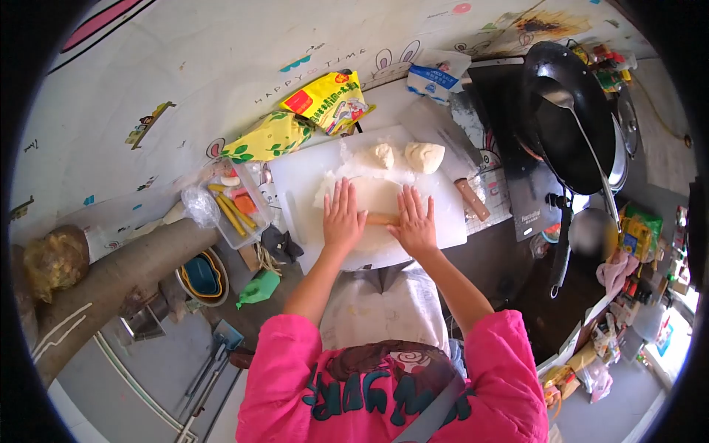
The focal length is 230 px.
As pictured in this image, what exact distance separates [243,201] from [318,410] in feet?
1.62

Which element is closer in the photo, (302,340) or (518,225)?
(302,340)

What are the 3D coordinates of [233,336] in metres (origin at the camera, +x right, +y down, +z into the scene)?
(-0.984, 0.812, 1.474)

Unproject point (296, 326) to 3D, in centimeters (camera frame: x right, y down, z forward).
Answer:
(-9.0, 13.7, 31.1)

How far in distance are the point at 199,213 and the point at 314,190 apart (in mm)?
305

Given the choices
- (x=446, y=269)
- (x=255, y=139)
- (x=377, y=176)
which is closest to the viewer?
(x=255, y=139)

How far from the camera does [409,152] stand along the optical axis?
458 millimetres

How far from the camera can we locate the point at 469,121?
0.46 meters

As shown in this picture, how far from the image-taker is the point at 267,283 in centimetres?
118.0

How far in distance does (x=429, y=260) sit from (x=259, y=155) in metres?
0.39

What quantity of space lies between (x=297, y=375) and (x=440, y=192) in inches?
18.52

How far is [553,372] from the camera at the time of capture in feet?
2.40

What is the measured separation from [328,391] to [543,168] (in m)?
0.64

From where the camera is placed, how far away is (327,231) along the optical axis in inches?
19.41

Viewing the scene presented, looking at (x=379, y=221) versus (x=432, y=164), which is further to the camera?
(x=379, y=221)

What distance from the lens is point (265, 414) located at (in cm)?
17.3

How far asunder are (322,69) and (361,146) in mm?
221

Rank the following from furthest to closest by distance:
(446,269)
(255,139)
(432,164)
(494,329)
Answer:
1. (432,164)
2. (446,269)
3. (255,139)
4. (494,329)

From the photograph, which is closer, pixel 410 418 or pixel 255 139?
pixel 410 418

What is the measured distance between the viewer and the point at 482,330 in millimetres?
281

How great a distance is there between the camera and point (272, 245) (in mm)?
563

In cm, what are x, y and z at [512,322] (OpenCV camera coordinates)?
(23.6, 13.5, 27.0)

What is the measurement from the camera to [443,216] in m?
0.52
